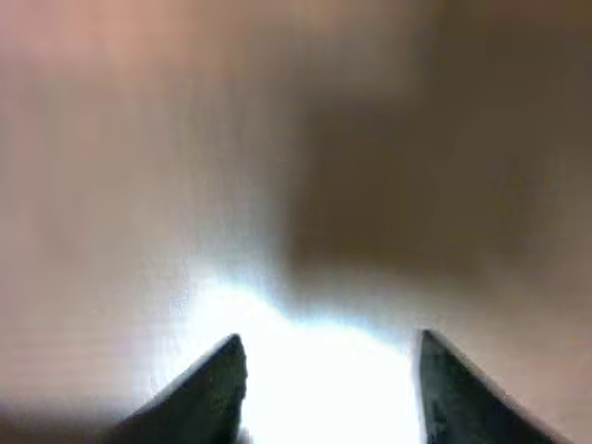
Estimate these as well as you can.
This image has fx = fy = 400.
Looking through the camera, point [107, 20] is about 4.9 in away.
Point [173, 41] and point [184, 236] sit about 2.3 in from each other.
The camera sees point [417, 276] at a depth of 4.7 in.
Point [365, 263] has a depth from the camera of 4.8 in.
From the lens, point [20, 204] is about 5.3 in away.
